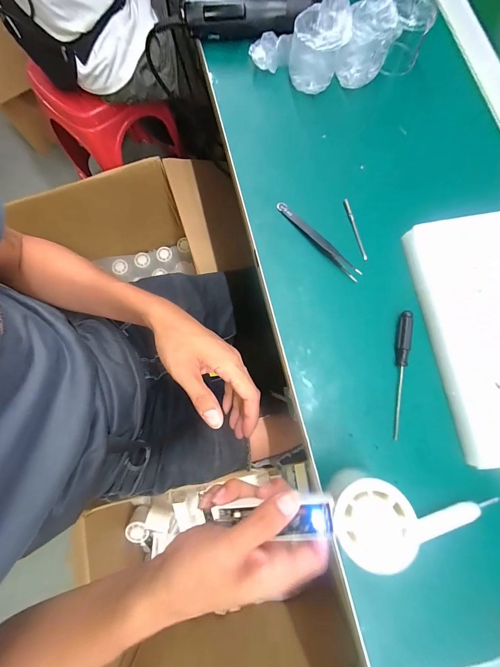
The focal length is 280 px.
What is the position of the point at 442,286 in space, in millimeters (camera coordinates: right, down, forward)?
(211, -51, 311)

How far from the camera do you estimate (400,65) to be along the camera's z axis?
37.6 centimetres

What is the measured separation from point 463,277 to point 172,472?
0.467 m

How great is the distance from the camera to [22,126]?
3.639 feet

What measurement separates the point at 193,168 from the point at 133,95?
204mm

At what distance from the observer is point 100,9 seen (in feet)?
1.842

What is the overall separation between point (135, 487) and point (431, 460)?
1.317 ft

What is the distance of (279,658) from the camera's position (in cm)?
56.1

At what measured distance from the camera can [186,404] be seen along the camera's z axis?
45.7cm

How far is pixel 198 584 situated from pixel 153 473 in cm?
26.0

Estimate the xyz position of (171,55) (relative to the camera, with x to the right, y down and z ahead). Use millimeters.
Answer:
(-176, -618, 632)

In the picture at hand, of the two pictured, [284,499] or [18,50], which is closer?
[284,499]

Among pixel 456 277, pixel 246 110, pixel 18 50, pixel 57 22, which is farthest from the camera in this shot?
pixel 18 50

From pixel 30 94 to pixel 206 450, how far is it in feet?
4.487

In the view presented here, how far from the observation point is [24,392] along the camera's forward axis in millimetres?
273

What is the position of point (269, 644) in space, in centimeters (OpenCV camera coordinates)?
(4.2, 64.6, 59.1)

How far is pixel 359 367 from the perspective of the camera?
0.306m

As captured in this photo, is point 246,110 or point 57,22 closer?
point 246,110

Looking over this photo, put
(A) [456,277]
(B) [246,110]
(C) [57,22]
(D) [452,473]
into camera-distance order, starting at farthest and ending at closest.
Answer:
(C) [57,22]
(B) [246,110]
(A) [456,277]
(D) [452,473]

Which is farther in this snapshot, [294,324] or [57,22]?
[57,22]

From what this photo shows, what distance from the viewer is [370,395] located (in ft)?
0.984

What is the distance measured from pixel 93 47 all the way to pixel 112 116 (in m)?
0.166

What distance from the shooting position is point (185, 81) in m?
0.731
